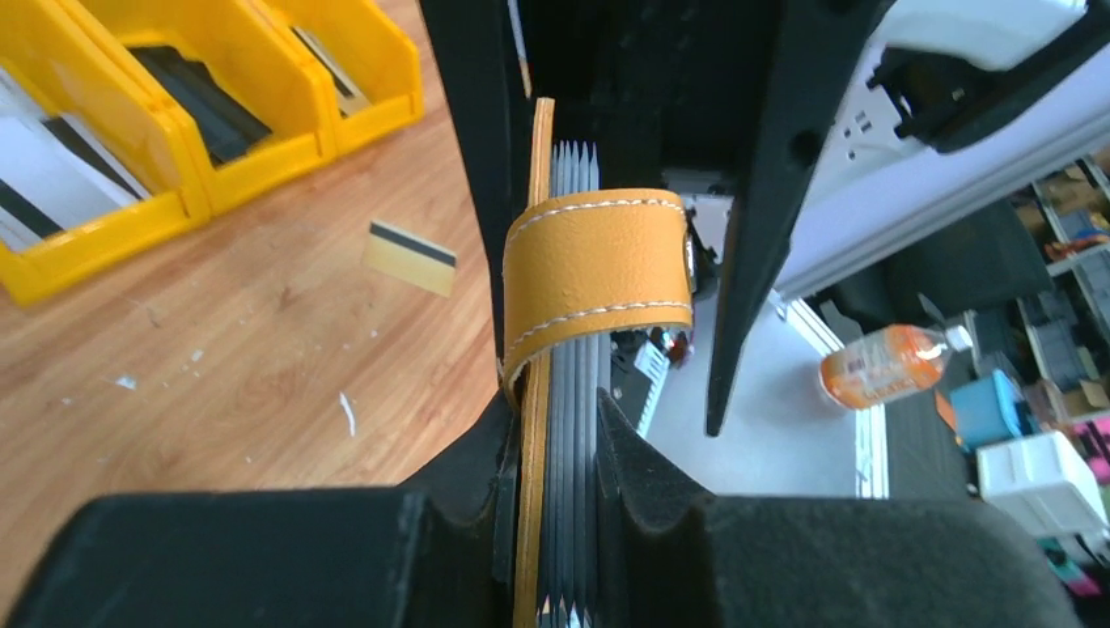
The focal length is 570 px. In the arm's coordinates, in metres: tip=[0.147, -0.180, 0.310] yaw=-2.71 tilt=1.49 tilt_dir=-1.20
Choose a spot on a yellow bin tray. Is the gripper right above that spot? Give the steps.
Yellow bin tray: at (51, 59)
Spot straight below the gripper: (292, 565)
Gap right in the image ~ -0.233 m
Gap up in the image ~ 0.264 m
Image right, in the arm's axes = (cos(yaw), sin(yaw)) = (cos(-2.71), sin(-2.71)) = (-0.908, -0.418)
Image up, in the arm's axes = (-sin(yaw), cos(yaw)) = (0.418, -0.908)
Move = gap right * image right + gap up * image up = -0.233 * (-0.908, -0.418) + 0.264 * (0.418, -0.908) = (0.322, -0.142) m
New position = tip + move = (0.147, -0.180) + (0.322, -0.142) = (0.469, -0.322) m
Length of the move = sqrt(0.322**2 + (-0.142)**2) = 0.352 m
Lined up (within 0.02 m)? 0.352 >= 0.02, so no
